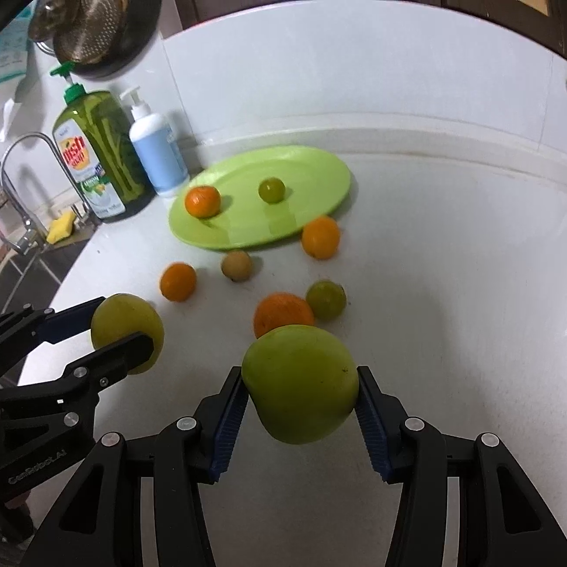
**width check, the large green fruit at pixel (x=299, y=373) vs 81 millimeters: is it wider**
nope

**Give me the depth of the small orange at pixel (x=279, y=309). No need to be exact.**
Roughly 164 millimeters from the viewpoint.

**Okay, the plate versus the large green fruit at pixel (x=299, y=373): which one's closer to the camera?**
The large green fruit sits closer.

